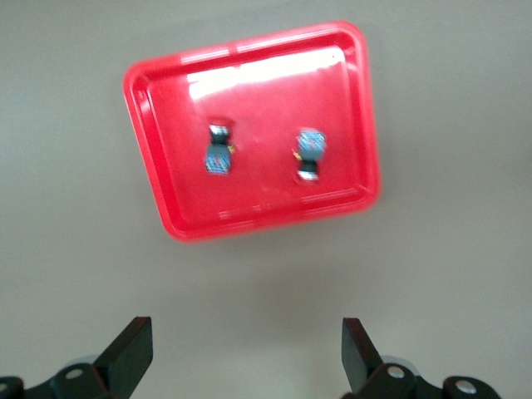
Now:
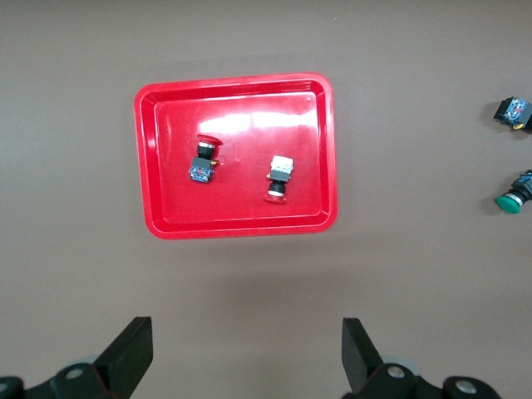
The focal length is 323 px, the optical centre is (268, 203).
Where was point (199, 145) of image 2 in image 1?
[211, 128]
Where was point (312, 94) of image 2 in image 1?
[340, 48]
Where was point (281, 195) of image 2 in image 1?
[313, 175]
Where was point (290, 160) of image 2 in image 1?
[320, 134]
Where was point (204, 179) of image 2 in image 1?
[223, 168]
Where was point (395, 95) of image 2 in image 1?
[440, 37]
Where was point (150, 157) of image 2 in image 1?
[154, 150]
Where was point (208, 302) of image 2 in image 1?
[244, 299]
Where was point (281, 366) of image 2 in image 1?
[329, 349]
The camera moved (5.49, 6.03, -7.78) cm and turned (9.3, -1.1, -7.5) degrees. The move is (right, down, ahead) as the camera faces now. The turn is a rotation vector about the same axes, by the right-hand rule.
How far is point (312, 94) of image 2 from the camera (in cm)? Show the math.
Match in image 1: (340, 48)
Lens distortion: small
Corrected for the turn = (340, 48) rotated by (-9.3, 1.1, 7.5) degrees = (357, 118)
Parallax in x = 357 - 312 = 45 px
Pixels from centre = 357 - 268 = 89 px
Depth = (focal length * move right - pixels from centre * move ahead) / parallax = (323 * 5.49 - 89 * (-7.78)) / 45 = (1773.27 - (-692.42)) / 45 = 2465.69 / 45 = 54.8 cm
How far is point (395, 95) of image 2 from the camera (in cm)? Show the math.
Match in image 1: (440, 37)
Lens distortion: small
Corrected for the turn = (440, 37) rotated by (-9.3, 1.1, 7.5) degrees = (453, 120)
Parallax in x = 453 - 395 = 58 px
Pixels from centre = 453 - 268 = 185 px
Depth = (focal length * move right - pixels from centre * move ahead) / parallax = (323 * 5.49 - 185 * (-7.78)) / 58 = (1773.27 - (-1439.3)) / 58 = 3212.57 / 58 = 55.4 cm
